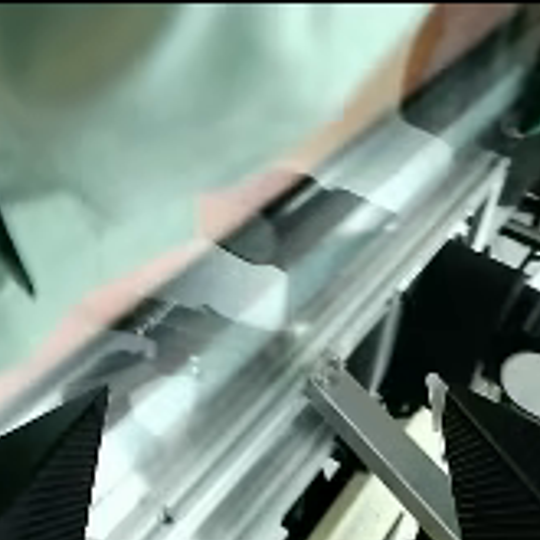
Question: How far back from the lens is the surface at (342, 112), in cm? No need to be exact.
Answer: The camera is 44 centimeters from the surface at (342, 112).

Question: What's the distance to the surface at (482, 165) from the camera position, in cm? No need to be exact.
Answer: Roughly 73 centimeters from the viewpoint.

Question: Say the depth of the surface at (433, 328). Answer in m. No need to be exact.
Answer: The depth is 0.62 meters.

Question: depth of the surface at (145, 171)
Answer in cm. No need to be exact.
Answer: 31 centimeters from the camera.

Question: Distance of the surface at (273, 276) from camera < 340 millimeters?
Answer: nope

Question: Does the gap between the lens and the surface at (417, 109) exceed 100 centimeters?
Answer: nope

